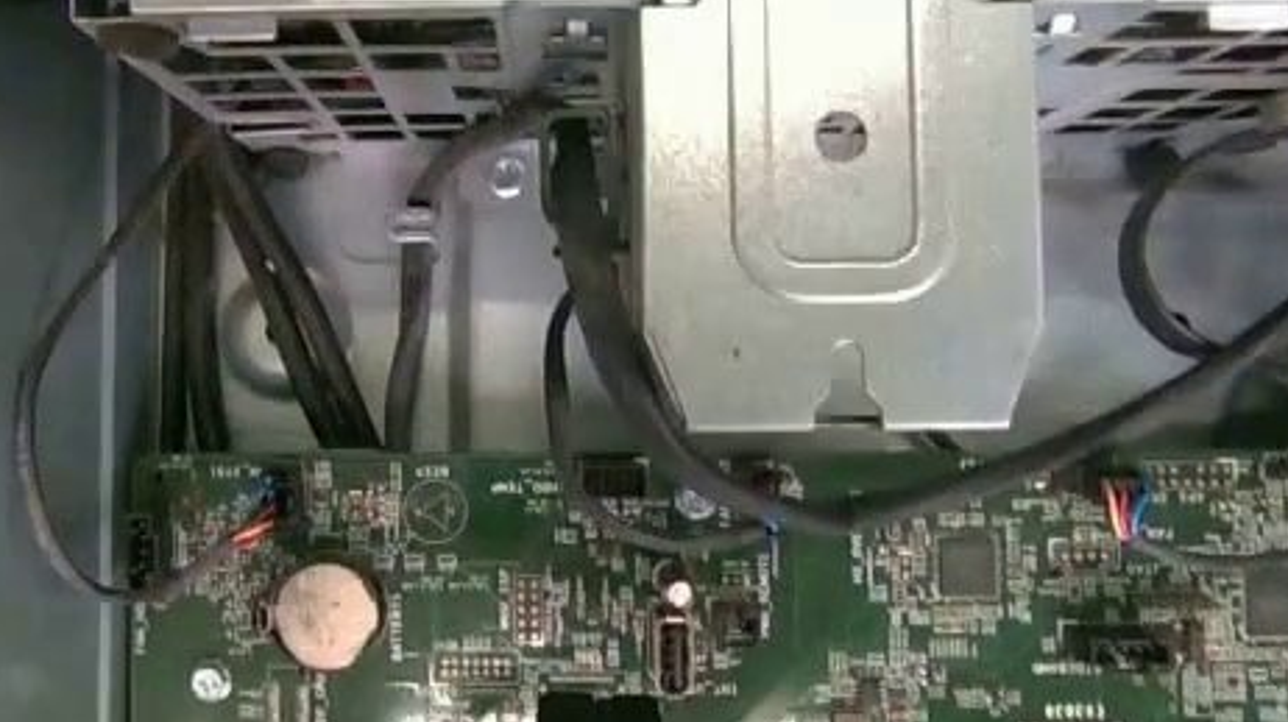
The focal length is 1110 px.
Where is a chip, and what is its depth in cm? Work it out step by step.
Pixel: (1278, 609)
Edge pixels: (1276, 567), (1276, 636)
Span in the image = 636 - 567 = 69 px
Physical span ≈ 1.3 cm
Depth = focal length * physical span / span in the image = 1110 * 1.3 / 69 = 20.9 cm
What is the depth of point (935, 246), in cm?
13.3
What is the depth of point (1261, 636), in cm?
20.8
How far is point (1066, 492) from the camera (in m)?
0.210
